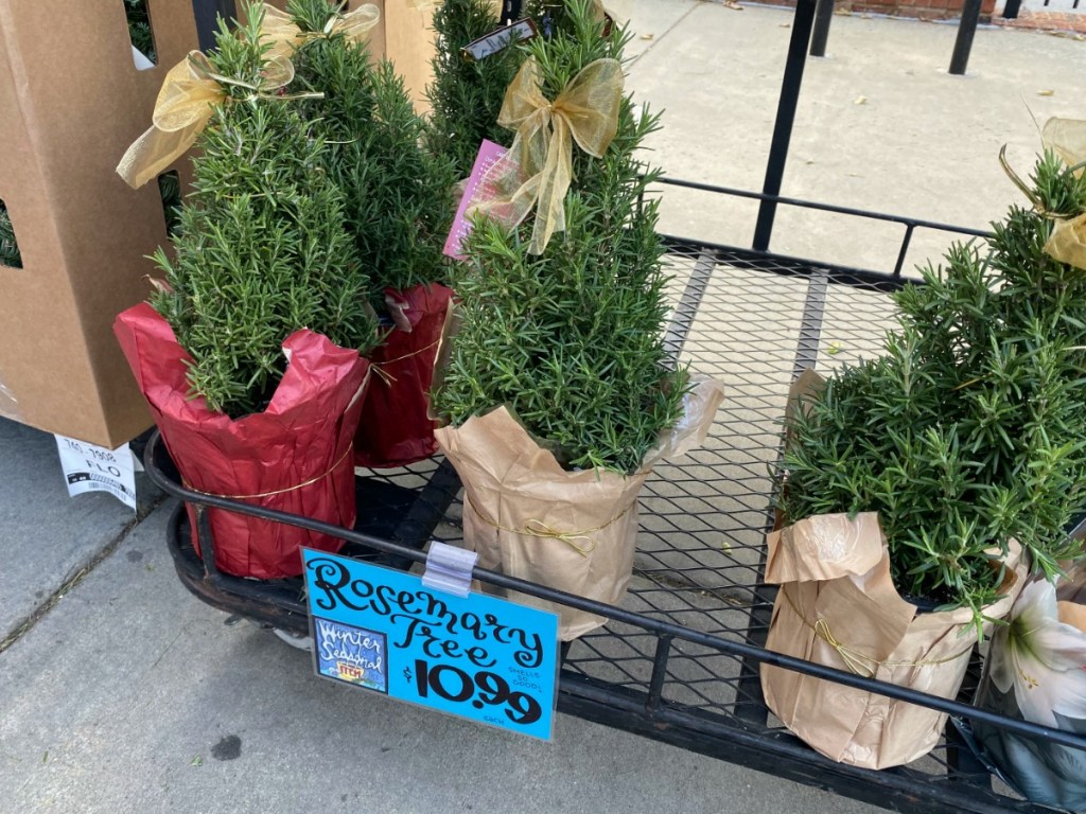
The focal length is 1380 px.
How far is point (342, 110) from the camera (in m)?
1.143
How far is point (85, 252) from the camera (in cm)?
119.5
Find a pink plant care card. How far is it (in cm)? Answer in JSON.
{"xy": [472, 195], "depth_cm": 106.0}
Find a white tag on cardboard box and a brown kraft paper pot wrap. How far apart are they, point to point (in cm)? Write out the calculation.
White tag on cardboard box: pixel (98, 469), depth ≈ 138.8 cm
Brown kraft paper pot wrap: pixel (557, 507), depth ≈ 100.8 cm
Difference in the image plane ≈ 45.9 cm
Depth difference = 138.8 − 100.8 = 38.0 cm
Straight-line distance = √(difference in the image plane² + depth difference²) = √(45.9² + 38.0²) = 59.6 cm
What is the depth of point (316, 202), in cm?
103.9
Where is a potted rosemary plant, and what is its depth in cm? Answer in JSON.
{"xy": [255, 310], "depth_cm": 101.1}
